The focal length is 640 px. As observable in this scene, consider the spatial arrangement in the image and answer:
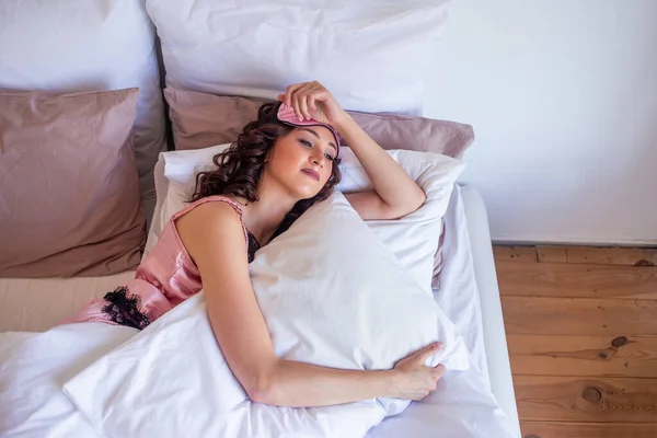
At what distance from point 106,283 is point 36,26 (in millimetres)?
590

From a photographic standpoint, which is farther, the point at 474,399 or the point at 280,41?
the point at 280,41

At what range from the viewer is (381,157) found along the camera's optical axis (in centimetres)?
133

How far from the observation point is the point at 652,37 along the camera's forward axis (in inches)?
57.4

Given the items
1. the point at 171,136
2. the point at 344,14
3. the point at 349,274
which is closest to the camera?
the point at 349,274

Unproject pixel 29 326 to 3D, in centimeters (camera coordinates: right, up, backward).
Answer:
(-64, -23, -137)

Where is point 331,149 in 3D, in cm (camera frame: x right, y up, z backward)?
(1, 14, -129)

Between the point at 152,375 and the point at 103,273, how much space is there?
1.71 feet

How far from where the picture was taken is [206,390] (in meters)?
1.03

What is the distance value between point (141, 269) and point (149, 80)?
20.4 inches

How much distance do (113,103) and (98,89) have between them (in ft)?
0.39

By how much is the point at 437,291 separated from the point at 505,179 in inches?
21.6

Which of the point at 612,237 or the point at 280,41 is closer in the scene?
the point at 280,41

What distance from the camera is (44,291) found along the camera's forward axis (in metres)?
1.44

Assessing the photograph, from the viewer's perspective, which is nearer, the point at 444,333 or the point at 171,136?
the point at 444,333

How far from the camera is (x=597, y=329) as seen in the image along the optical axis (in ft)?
5.99

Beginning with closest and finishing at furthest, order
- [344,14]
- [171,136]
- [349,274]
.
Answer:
[349,274], [344,14], [171,136]

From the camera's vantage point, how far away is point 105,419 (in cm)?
100

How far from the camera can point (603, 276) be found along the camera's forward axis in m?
1.94

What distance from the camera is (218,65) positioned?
146cm

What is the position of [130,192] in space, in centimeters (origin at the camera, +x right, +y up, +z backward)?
(-47, 6, -151)

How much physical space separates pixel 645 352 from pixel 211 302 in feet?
4.25

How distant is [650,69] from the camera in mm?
1520
